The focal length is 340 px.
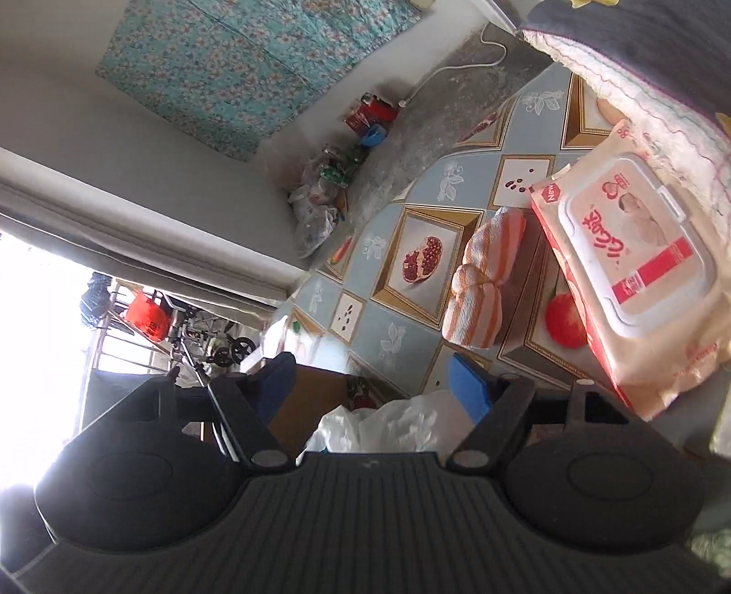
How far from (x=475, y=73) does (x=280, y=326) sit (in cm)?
123.9

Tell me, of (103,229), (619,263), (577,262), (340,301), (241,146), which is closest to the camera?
(619,263)

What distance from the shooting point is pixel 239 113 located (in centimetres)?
152.3

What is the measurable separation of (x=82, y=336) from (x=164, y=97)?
1.93 m

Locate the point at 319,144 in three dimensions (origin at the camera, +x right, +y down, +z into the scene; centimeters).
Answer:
(-27.8, -73.5, 176.9)

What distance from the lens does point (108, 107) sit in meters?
1.27

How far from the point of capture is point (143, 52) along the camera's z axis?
1.13 meters

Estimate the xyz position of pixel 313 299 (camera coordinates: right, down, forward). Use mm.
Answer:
(-97, 36, 585)

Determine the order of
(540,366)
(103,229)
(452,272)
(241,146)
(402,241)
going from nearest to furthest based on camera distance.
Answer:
(540,366) < (452,272) < (402,241) < (103,229) < (241,146)

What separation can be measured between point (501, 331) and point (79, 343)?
2.97 meters

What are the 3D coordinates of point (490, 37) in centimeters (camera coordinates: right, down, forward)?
(53.2, -106.0, 116.3)

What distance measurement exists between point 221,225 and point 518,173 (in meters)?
1.50

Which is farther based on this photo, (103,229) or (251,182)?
(251,182)

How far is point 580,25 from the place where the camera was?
206mm

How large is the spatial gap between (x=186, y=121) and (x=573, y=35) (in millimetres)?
1854

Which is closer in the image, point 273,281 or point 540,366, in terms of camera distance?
point 540,366

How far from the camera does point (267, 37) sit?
122.3cm

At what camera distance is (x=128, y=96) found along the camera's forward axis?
1302 mm

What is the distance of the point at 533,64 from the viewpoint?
0.95m

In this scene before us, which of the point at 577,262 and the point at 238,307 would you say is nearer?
the point at 577,262

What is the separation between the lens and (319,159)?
1734mm

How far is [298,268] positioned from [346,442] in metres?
1.55

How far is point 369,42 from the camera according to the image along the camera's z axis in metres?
1.30
